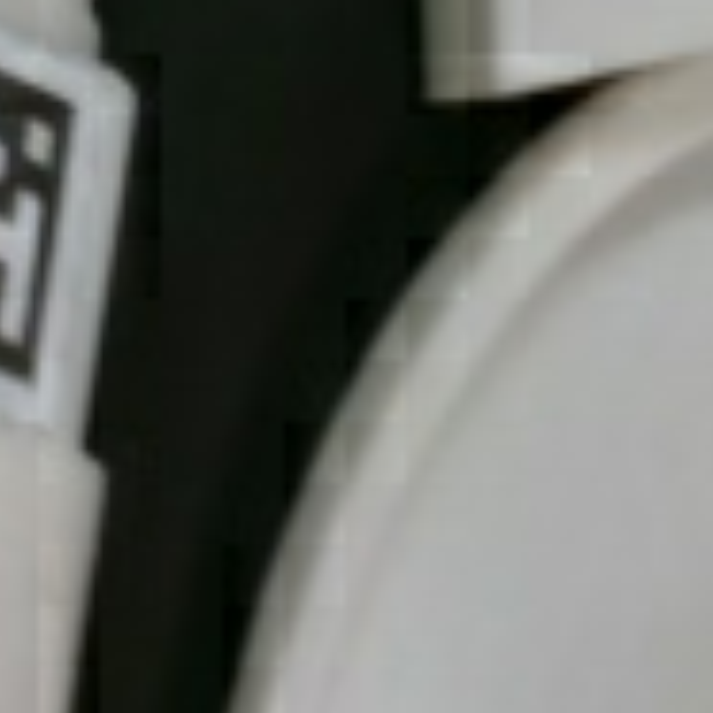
Q: distance from camera to pixel (471, 249) in millimetres? No need to be exact.
A: 181
Q: Does pixel (609, 241) lie beyond 100 mm of the camera?
A: yep
Q: what depth is pixel (80, 571) at
(Unit: millimetres) No need to be exact.
A: 149
